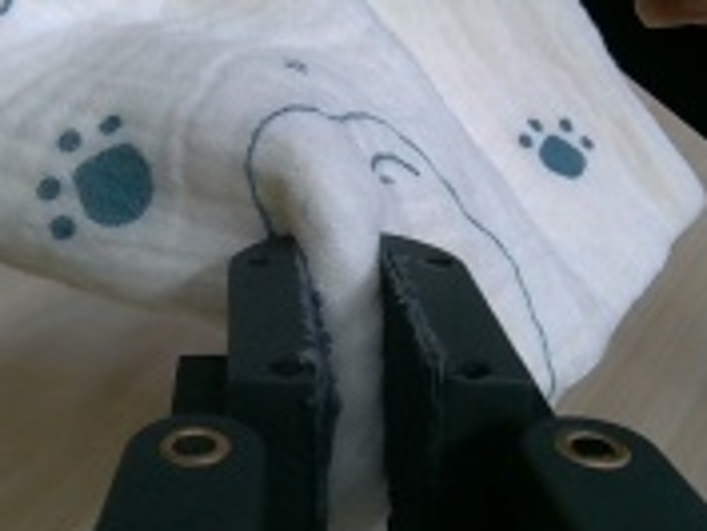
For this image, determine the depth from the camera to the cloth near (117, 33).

4.2 in

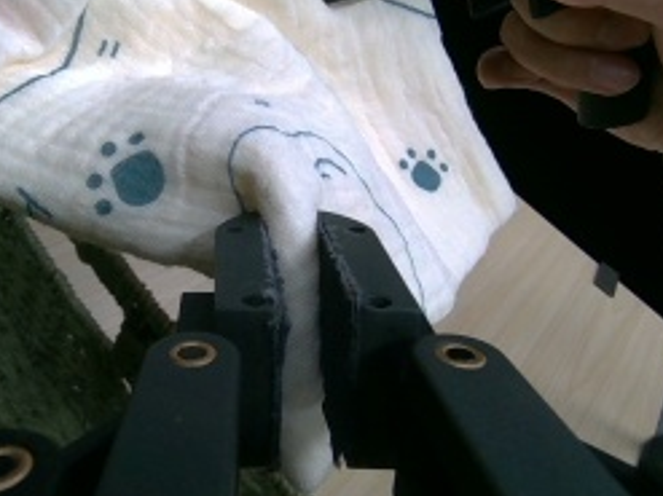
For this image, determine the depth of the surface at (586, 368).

20.1 in

